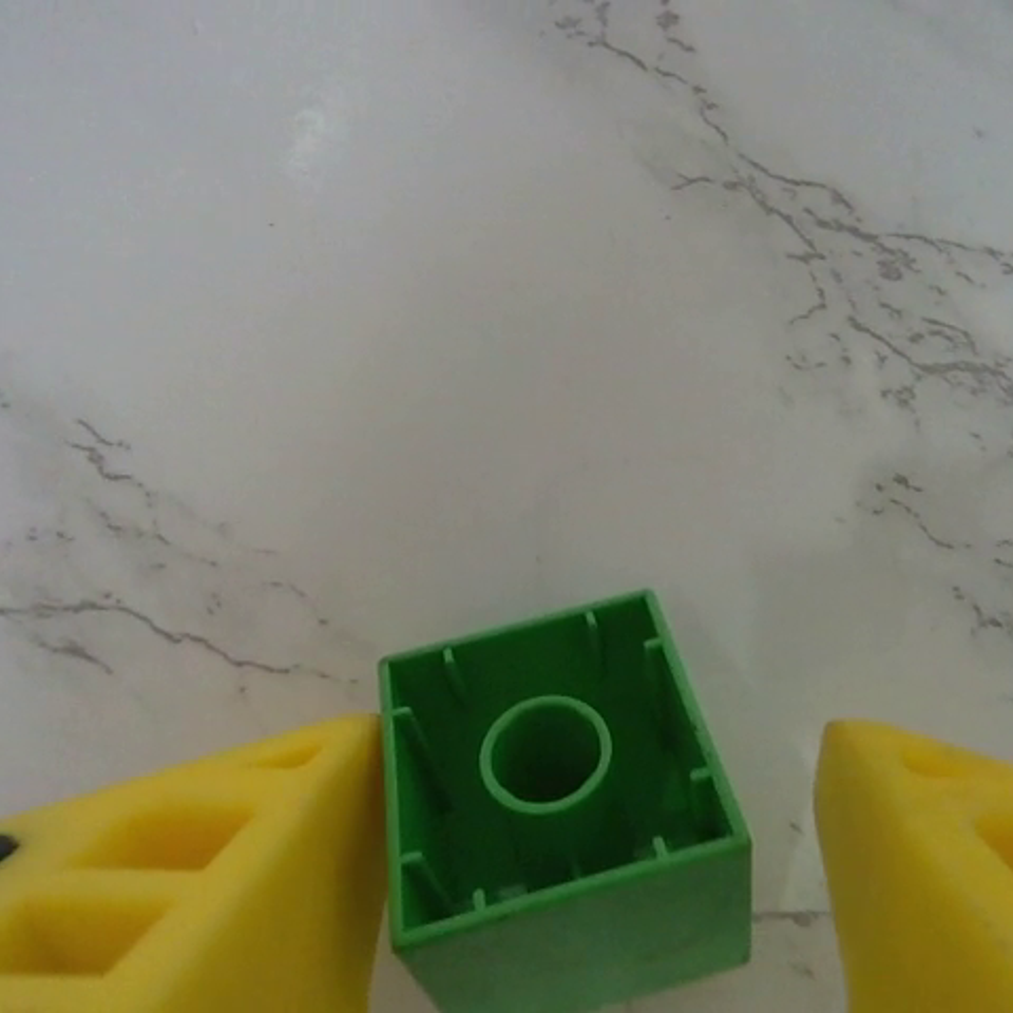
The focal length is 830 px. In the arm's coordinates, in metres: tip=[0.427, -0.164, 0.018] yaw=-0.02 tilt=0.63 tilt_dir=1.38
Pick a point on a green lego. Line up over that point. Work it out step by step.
Green lego: at (558, 811)
Spot straight below the gripper: (609, 760)
Error right in the image ≈ -0.007 m
Error up in the image ≈ -0.001 m
Image right, in the arm's axes = (cos(yaw), sin(yaw)) = (cos(-0.02), sin(-0.02)) = (1.000, -0.020)
Image up, in the arm's axes = (-sin(yaw), cos(yaw)) = (0.020, 1.000)
Move = error right × image right + error up × image up = -0.007 × (1.000, -0.020) + (-0.001) × (0.020, 1.000) = (-0.007, -0.001) m
Goal = tip + move = (0.427, -0.164) + (-0.007, -0.001) = (0.420, -0.165) m
Distance to move = √((-0.007)² + (-0.001)²) = 0.007 m
Lined up already (within 0.02 m)? 0.007 < 0.02, so yes
